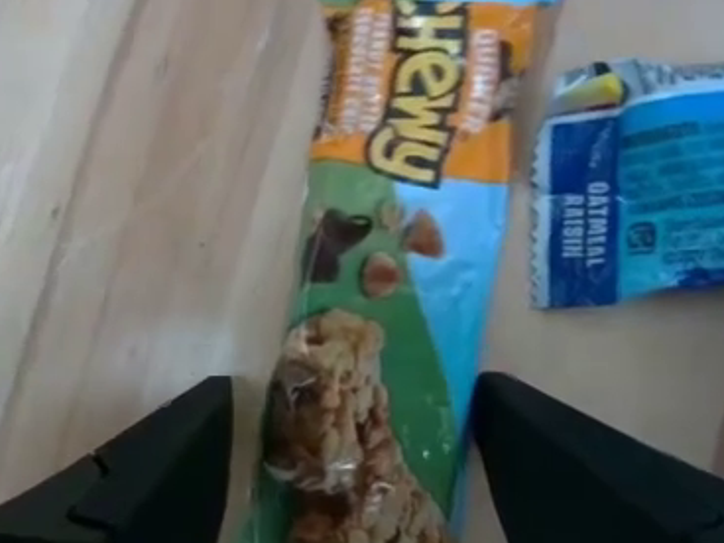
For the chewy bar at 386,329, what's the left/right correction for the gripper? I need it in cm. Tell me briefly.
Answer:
That's 0.4 cm to the right.
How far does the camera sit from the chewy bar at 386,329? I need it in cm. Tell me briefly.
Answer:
I'd say 10.3 cm.
